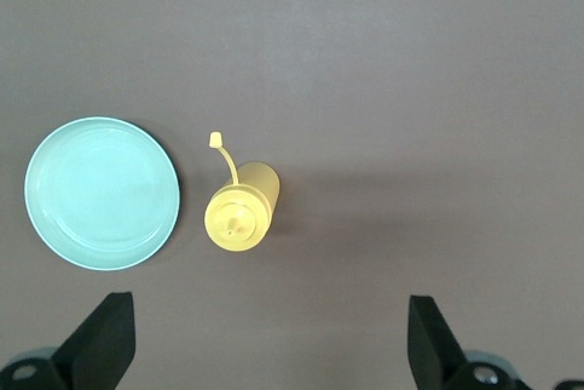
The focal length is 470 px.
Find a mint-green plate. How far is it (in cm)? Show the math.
Pixel: (100, 182)
Opposite edges: (24, 193), (179, 193)
Apparent span = 179 - 24 = 155 px
Physical span ≈ 19.8 cm
Distance from the camera = focal length · physical span / apparent span = 470 · 19.8 / 155 = 60.0 cm
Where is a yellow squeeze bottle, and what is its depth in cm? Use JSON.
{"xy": [237, 218], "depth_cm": 43.3}
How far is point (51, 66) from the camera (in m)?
0.599
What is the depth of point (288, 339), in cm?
63.2
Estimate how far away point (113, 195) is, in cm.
60.5
